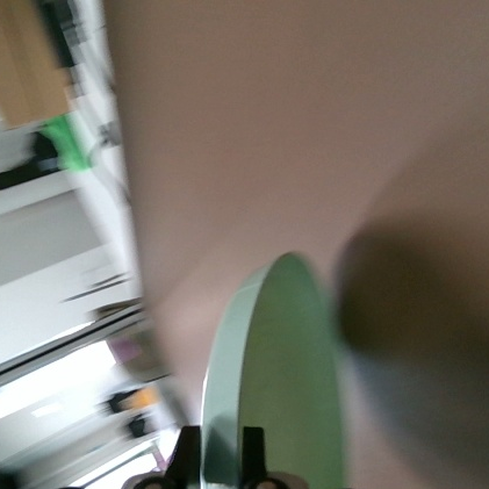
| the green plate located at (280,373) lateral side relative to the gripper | right |
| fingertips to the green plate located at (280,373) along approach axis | 0.084 m |
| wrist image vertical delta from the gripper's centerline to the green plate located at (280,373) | up 0.006 m |
